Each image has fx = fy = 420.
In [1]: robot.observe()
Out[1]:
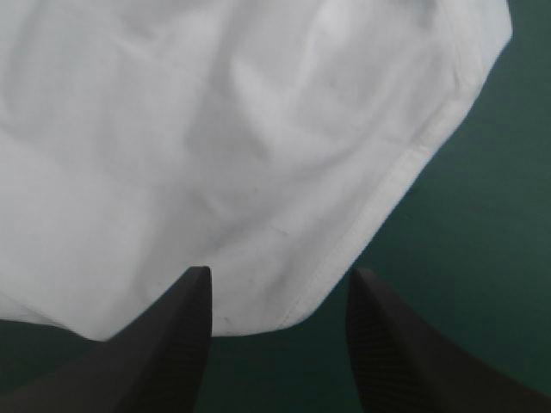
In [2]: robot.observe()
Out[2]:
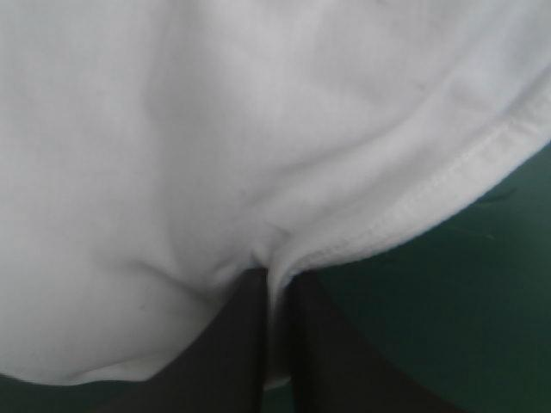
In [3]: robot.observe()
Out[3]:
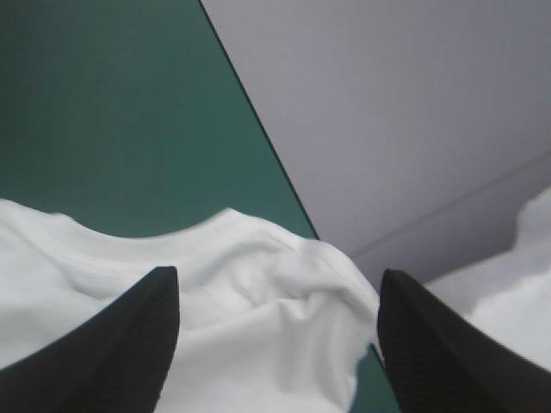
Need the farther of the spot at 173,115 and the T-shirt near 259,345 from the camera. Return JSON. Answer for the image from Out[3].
{"answer": "spot at 173,115"}
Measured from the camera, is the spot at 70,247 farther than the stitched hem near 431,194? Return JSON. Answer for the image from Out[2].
{"answer": true}
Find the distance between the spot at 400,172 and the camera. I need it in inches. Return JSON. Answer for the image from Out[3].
{"answer_in": 14.3}
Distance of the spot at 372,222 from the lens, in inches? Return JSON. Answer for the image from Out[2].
{"answer_in": 4.0}
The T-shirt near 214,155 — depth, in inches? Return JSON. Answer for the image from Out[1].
{"answer_in": 6.9}
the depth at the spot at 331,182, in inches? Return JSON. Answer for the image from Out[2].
{"answer_in": 4.1}
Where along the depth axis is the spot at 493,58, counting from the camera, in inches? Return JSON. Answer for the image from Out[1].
{"answer_in": 6.3}
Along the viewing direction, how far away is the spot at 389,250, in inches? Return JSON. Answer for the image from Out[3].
{"answer_in": 13.5}
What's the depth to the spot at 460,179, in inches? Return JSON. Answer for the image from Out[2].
{"answer_in": 3.9}
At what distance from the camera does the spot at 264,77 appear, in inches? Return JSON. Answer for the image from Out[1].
{"answer_in": 6.6}
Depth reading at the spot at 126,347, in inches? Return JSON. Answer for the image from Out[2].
{"answer_in": 5.0}
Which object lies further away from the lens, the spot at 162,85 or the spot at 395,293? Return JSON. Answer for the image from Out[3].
{"answer": "spot at 162,85"}
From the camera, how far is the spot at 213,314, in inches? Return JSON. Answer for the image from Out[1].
{"answer_in": 7.4}
